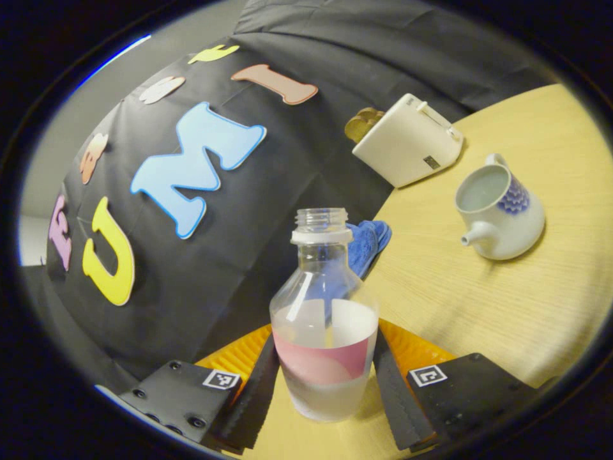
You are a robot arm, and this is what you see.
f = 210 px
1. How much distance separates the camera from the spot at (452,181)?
29.6 cm
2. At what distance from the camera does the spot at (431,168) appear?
33.5 cm
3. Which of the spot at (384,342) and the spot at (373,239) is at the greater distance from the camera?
the spot at (373,239)
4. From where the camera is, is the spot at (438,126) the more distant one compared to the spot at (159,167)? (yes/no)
no
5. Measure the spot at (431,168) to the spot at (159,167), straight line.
69.2 cm
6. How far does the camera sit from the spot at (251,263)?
49.3 cm
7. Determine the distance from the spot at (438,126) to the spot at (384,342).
39.8 cm
